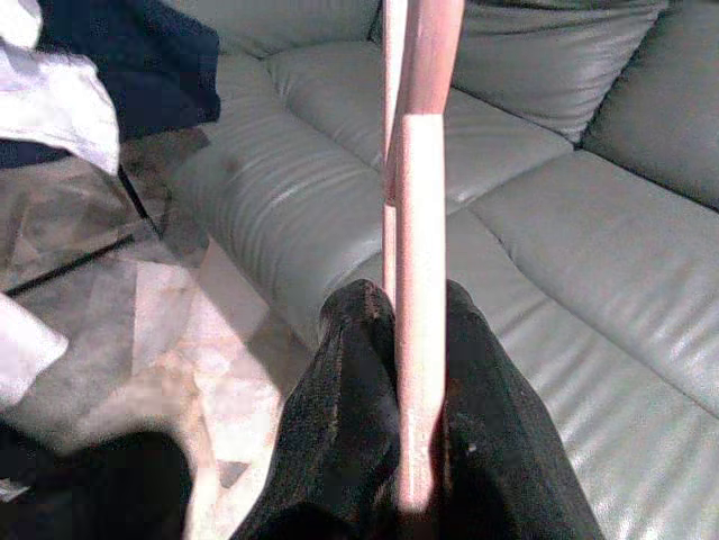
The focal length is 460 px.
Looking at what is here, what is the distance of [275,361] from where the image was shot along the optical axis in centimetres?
93.4

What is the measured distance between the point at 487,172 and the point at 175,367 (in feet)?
2.33

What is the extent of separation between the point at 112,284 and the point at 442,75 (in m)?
1.18

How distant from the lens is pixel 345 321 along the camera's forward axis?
76 millimetres

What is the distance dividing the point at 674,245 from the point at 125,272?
3.622 ft

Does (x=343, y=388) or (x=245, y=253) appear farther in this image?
(x=245, y=253)

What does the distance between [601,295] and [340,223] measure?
326 mm

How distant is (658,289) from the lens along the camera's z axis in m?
0.55

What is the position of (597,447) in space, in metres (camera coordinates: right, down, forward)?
(0.209, 0.159, 0.399)

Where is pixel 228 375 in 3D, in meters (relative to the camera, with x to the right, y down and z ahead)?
(-0.263, 0.220, 0.916)

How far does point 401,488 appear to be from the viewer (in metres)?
0.06

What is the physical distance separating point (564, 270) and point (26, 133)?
635 millimetres

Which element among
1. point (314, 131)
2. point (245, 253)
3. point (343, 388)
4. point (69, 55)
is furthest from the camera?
point (314, 131)

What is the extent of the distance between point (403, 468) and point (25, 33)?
57.3 cm

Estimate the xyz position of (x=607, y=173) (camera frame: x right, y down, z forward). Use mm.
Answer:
(405, -150, 743)

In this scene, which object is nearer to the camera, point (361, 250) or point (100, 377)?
point (361, 250)

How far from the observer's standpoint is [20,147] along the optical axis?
1.631 feet

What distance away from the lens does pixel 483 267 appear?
0.55m

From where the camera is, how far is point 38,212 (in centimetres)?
123.9

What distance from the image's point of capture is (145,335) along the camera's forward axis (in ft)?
3.22

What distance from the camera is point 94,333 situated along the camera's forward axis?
3.245 feet

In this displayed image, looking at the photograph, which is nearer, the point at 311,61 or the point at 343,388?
the point at 343,388

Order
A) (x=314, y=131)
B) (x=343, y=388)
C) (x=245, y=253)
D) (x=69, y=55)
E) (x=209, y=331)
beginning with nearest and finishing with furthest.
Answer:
(x=343, y=388), (x=69, y=55), (x=245, y=253), (x=314, y=131), (x=209, y=331)
